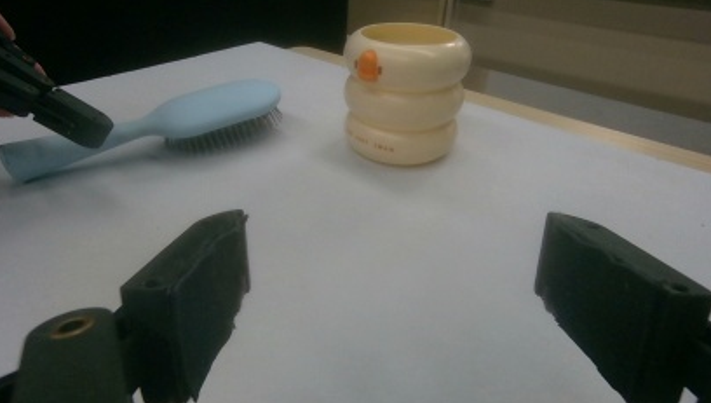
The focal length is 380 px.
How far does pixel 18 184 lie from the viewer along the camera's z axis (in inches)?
11.67

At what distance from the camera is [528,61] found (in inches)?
63.19

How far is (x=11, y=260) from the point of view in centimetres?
23.2

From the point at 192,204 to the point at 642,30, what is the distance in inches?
65.85

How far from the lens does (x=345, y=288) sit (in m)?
0.220

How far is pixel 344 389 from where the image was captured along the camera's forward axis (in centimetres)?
17.2

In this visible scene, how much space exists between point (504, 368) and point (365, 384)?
0.224ft

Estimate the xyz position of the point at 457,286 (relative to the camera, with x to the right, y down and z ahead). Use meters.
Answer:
(0.060, 0.051, 0.223)

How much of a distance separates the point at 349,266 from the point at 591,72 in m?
1.662

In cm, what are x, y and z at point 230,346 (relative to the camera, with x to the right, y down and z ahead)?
(-6.2, 7.2, 18.9)

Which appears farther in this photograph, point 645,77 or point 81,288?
point 645,77

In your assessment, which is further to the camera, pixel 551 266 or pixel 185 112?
pixel 185 112

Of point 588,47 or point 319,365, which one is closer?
point 319,365

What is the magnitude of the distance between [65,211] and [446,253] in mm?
270

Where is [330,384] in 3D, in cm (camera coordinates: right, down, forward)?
(-1.2, 8.5, 17.4)

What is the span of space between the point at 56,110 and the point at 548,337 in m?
0.334

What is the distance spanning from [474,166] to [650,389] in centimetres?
27.8

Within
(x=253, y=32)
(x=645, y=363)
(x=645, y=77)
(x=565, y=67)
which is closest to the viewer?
(x=645, y=363)

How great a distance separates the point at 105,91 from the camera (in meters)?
0.453

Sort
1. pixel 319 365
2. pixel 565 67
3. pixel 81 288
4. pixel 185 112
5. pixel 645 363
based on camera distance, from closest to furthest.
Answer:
pixel 645 363, pixel 319 365, pixel 81 288, pixel 185 112, pixel 565 67

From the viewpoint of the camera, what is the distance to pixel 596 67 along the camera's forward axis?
4.817ft

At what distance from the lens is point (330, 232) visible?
259mm

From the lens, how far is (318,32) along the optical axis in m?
1.315
